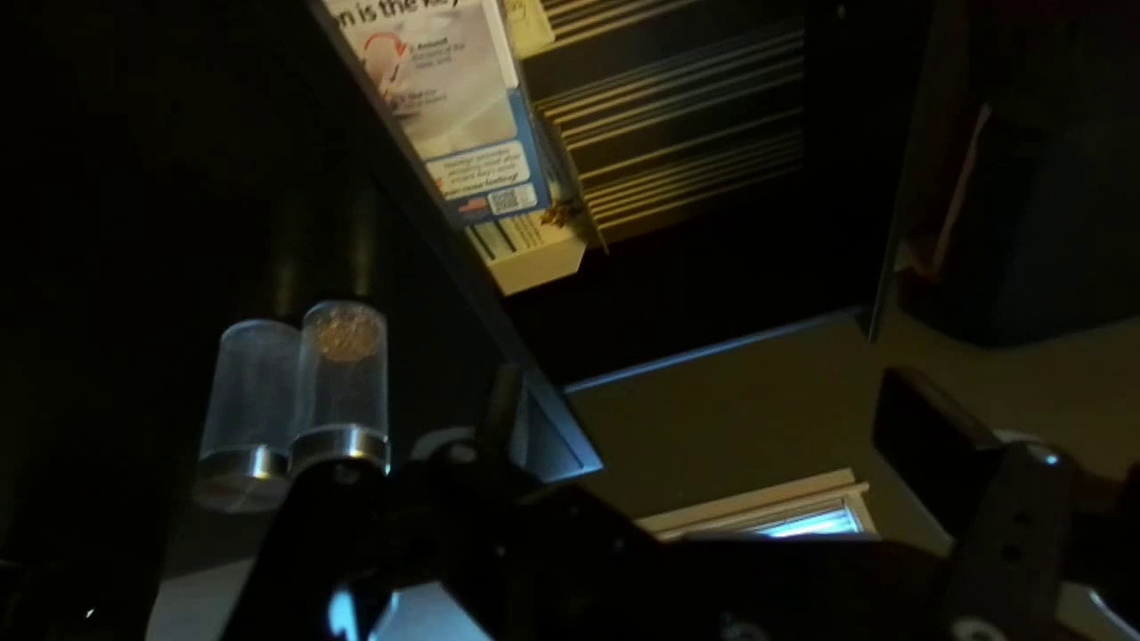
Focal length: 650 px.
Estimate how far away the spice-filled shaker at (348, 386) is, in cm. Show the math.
Actual size ≈ 4.1 cm
Edge pixels: (300, 386), (387, 386)
Apparent size = 387 - 300 = 87 px
Distance from the camera = focal length × actual size / apparent size = 650 × 4.1 / 87 = 30.6 cm
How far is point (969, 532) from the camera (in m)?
0.089
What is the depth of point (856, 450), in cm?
185.0
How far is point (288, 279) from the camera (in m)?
0.324
